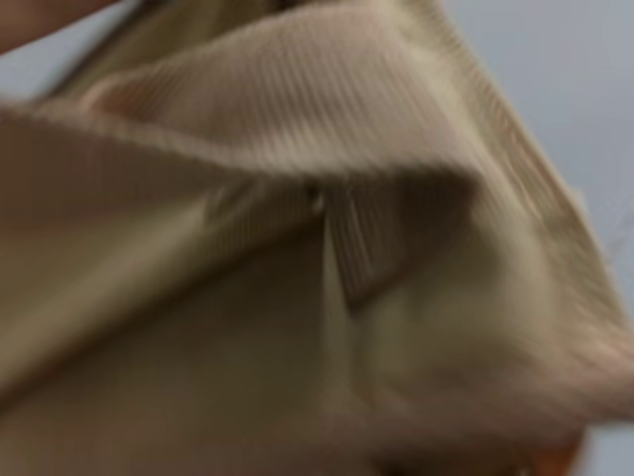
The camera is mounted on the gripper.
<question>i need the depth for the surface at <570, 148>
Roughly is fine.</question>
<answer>48 cm</answer>
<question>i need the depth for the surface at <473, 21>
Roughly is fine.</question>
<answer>54 cm</answer>
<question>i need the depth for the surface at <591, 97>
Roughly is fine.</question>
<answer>47 cm</answer>
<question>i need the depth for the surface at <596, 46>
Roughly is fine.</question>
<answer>48 cm</answer>
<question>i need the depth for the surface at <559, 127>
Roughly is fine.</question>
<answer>48 cm</answer>
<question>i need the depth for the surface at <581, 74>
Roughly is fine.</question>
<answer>48 cm</answer>
